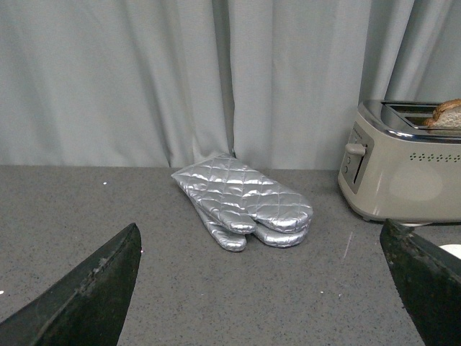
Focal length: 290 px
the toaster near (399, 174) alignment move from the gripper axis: right by 10.4 in / down by 6.3 in
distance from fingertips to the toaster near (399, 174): 17.5 in
